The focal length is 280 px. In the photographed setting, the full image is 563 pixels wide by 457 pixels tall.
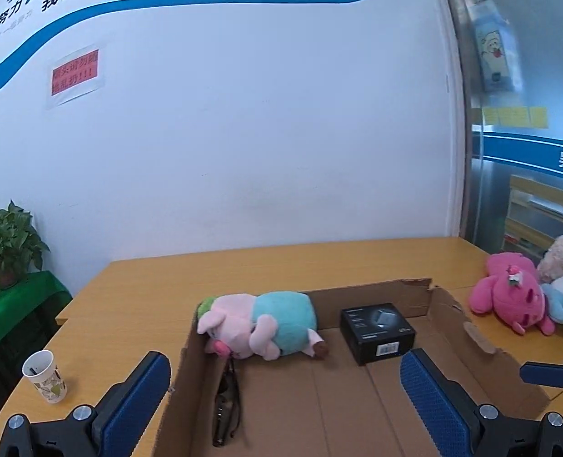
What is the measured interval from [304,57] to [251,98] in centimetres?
22.7

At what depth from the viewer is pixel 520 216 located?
2.379 feet

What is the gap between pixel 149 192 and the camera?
877 mm

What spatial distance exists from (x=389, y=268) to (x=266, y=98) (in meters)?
0.64

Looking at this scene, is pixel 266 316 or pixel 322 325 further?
pixel 322 325

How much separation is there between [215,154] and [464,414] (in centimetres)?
90.4

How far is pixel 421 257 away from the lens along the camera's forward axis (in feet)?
2.65

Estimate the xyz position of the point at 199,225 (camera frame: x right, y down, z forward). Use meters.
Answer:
(-0.277, -0.016, 0.924)

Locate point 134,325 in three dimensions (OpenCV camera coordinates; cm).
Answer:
(-32.6, 20.1, 52.6)

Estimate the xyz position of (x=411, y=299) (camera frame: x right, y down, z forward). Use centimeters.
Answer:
(25.7, 13.3, 49.6)

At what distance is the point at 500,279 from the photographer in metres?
0.47

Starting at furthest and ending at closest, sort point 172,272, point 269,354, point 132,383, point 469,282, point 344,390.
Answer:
1. point 172,272
2. point 469,282
3. point 269,354
4. point 344,390
5. point 132,383

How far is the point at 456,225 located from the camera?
1.00 meters

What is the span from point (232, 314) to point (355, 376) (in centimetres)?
21.0

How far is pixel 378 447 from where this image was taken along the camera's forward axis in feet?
0.79

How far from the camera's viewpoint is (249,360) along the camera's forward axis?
415 millimetres

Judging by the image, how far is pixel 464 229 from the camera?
3.245 ft

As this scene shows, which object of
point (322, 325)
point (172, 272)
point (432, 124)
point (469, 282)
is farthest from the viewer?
point (432, 124)

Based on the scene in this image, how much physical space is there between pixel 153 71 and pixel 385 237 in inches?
40.07

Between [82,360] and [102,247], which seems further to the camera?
[102,247]

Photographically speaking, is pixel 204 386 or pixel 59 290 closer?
pixel 204 386

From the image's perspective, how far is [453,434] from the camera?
0.180 ft

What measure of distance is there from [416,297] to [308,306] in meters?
0.24
